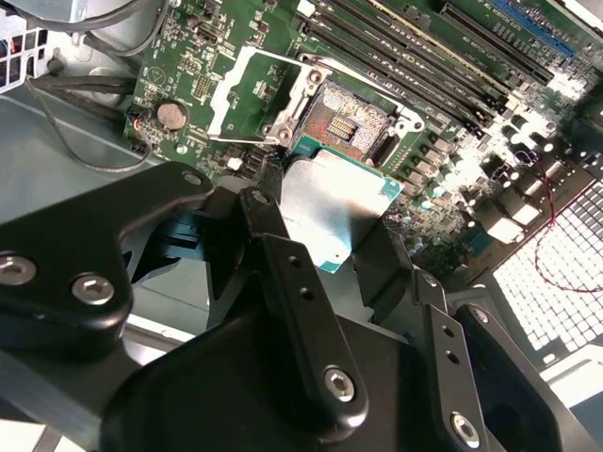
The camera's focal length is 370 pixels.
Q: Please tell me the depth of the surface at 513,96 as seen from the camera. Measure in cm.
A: 25 cm
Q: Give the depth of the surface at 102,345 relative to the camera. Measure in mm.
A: 62 mm
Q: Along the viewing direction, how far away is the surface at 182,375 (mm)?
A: 61 mm
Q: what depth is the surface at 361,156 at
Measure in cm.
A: 28 cm
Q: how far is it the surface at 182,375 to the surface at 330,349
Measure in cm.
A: 3 cm
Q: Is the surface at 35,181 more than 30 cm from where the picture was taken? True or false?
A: false
